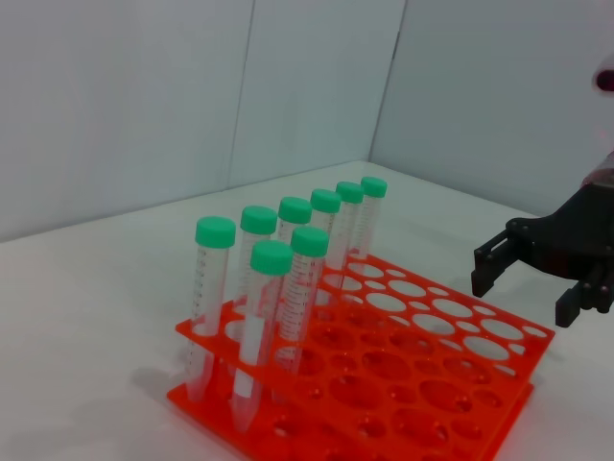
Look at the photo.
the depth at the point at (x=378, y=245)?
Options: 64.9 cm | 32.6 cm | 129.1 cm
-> 64.9 cm
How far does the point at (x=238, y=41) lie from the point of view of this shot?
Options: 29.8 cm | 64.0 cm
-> 64.0 cm
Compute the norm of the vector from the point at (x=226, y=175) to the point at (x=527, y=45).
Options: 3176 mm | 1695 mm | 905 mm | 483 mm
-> 483 mm
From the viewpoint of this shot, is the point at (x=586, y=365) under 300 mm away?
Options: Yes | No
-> No
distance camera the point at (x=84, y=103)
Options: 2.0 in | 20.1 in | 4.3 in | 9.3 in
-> 20.1 in
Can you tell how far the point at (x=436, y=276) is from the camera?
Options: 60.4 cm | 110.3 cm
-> 60.4 cm
